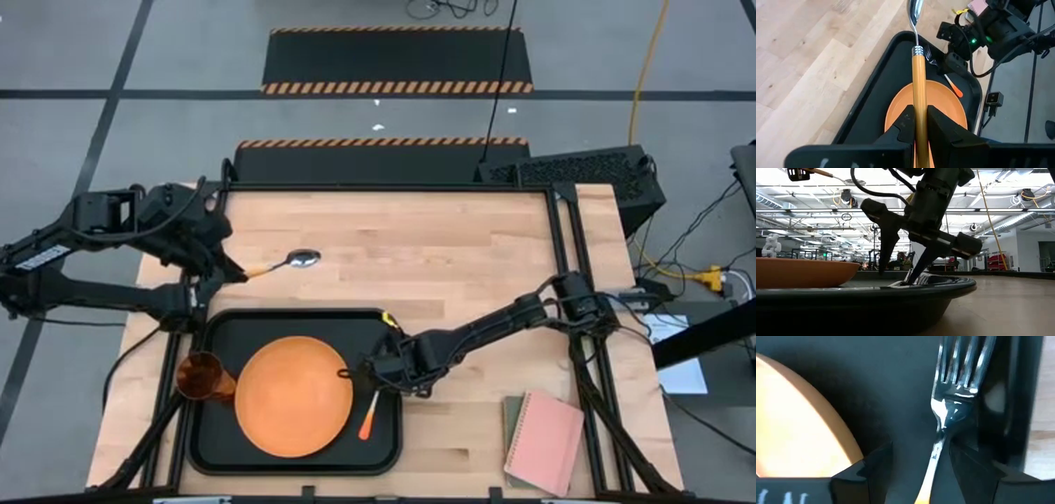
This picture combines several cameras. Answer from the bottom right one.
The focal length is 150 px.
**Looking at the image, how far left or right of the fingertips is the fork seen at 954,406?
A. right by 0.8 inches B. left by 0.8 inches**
A

